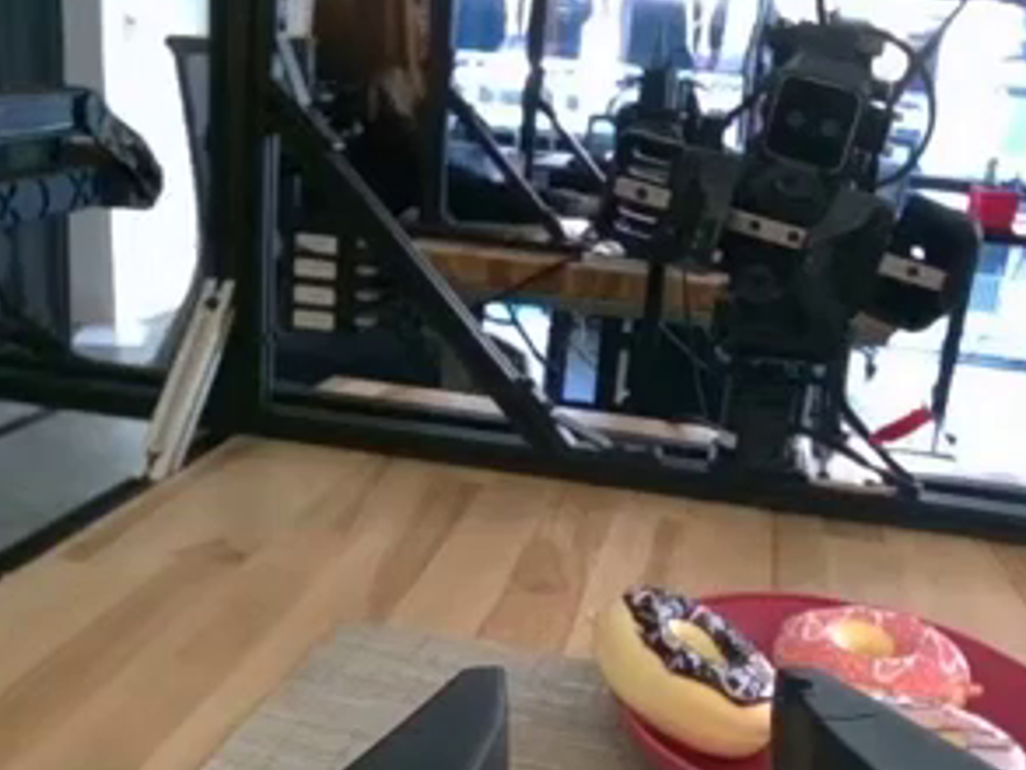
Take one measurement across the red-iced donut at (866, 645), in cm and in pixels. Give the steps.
Physical size ~ 8.0 cm
Edges: (790, 620), (972, 683)
Size in pixels = sqrt((972 - 790)**2 + (683 - 620)**2) = 193 px
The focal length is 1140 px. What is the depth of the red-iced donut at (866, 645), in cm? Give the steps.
Distance from the camera = focal length * physical size / size in pixels = 1140 * 8.0 / 193 = 47.3 cm
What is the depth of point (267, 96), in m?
0.72
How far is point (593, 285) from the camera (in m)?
1.73
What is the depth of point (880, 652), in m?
0.49
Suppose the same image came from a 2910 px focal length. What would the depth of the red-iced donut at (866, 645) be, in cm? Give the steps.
Distance from the camera = focal length * physical size / size in pixels = 2910 * 8.0 / 193 = 120.6 cm
